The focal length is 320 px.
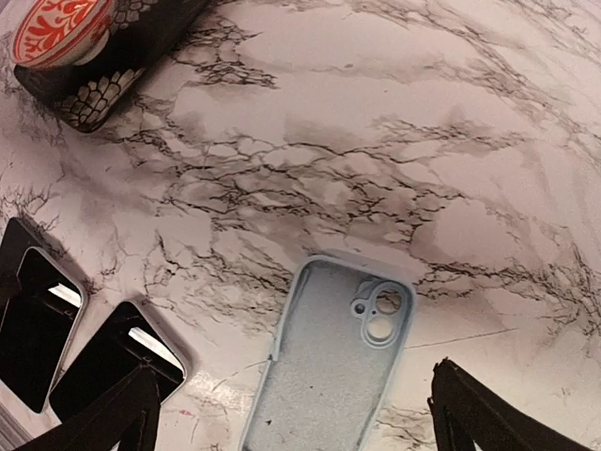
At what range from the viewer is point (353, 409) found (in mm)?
182

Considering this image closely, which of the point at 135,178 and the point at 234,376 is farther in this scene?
the point at 135,178

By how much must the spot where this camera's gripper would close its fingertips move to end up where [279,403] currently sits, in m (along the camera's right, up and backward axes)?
(-0.010, -0.064, -0.093)

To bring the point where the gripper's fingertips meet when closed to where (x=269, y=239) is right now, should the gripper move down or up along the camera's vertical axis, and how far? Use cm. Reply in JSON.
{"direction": "up", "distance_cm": 4.2}

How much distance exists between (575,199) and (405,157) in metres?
0.150

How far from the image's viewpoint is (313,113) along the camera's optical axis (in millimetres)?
214

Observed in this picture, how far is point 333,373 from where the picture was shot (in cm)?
18.7

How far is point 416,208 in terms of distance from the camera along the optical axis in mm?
198

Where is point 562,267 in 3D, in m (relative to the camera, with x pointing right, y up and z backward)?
(0.200, -0.033, -0.180)

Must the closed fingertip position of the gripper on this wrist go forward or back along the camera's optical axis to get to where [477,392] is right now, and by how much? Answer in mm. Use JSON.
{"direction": "back", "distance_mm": 24}

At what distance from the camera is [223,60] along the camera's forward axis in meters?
0.228

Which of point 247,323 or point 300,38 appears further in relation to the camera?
point 300,38

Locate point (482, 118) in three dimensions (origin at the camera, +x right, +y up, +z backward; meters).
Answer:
(0.140, 0.077, -0.203)

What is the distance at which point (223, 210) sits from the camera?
8.24 inches

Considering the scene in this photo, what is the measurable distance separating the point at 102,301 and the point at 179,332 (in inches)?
2.67

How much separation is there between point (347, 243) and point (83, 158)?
0.728 feet

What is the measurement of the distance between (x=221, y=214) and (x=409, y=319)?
0.455 feet

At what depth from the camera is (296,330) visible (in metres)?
0.193

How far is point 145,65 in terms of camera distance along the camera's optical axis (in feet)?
0.701

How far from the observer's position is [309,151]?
0.689 feet

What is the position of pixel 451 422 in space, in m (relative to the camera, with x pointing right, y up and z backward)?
(0.050, -0.062, -0.080)

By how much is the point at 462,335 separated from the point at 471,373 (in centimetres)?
2.9

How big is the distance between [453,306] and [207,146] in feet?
0.649

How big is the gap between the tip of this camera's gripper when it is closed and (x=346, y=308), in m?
0.104
